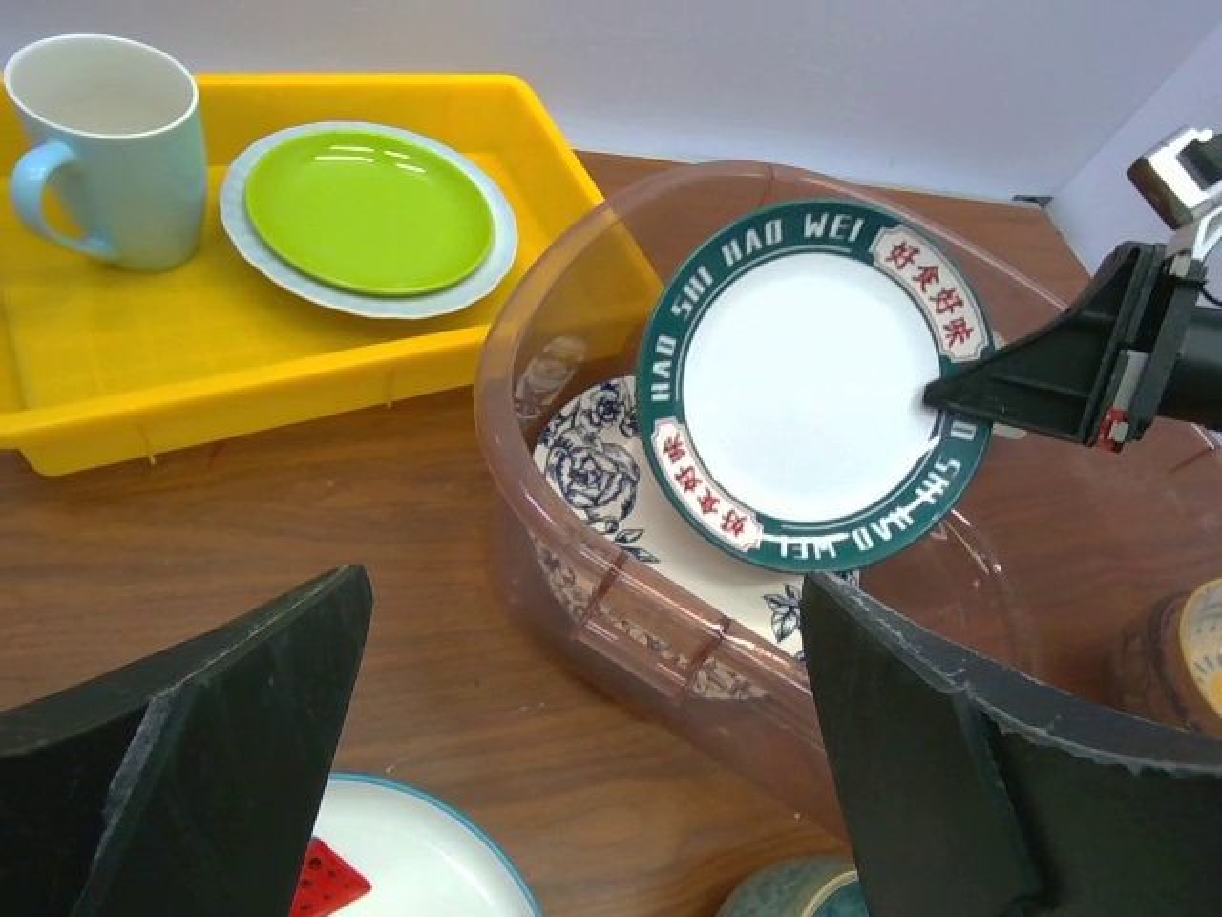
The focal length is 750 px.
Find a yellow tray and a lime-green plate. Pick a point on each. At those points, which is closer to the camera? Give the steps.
Yellow tray: at (125, 363), depth ≈ 40.5 cm
Lime-green plate: at (367, 211), depth ≈ 47.8 cm
Compare the depths: 40.5 < 47.8
Closer to the camera: yellow tray
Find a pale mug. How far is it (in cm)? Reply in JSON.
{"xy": [107, 106], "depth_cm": 39.6}
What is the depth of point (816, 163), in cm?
77.0
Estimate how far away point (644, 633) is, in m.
0.26
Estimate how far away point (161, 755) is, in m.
0.08
